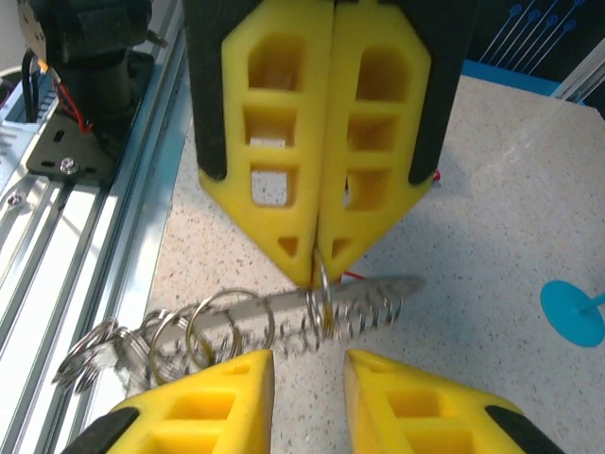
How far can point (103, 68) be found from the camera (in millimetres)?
313

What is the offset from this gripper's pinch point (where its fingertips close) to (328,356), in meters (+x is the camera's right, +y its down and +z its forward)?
(0.019, 0.068, 0.211)

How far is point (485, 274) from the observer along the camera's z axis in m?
0.395

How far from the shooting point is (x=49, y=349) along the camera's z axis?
0.841ft

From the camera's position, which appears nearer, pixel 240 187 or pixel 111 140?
pixel 240 187

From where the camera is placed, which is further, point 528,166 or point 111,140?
point 528,166

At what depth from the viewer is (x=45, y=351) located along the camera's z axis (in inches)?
10.04

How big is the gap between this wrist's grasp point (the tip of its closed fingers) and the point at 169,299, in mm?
232

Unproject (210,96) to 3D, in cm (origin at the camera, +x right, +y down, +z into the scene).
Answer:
(-1.8, -2.6, 7.0)

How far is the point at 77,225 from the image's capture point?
30.9cm

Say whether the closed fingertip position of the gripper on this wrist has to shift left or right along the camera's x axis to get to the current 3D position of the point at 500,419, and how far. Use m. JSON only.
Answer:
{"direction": "right", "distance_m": 0.031}

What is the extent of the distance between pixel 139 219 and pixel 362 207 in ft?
0.956

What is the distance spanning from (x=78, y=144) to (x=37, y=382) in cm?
21.0

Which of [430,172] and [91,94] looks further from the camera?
[91,94]

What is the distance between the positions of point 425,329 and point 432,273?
63 millimetres

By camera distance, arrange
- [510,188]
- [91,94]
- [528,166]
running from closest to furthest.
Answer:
[91,94], [510,188], [528,166]

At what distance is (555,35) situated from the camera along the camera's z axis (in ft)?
2.122

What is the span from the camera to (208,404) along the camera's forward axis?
0.073 m

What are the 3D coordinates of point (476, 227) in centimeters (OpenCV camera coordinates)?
(20.3, -0.4, 43.2)

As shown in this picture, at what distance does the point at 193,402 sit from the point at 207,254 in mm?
261

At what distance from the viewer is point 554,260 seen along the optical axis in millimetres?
434

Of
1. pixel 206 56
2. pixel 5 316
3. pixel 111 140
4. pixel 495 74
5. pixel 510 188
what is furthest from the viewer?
pixel 495 74

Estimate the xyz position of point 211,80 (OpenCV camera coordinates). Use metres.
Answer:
(-0.017, -0.028, 0.069)

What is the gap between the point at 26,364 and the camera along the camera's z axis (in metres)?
0.248

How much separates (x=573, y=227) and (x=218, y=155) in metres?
0.546

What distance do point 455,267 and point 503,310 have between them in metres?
0.063

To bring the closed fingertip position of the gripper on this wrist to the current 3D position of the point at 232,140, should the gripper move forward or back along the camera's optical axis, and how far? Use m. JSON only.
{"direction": "back", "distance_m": 0.019}
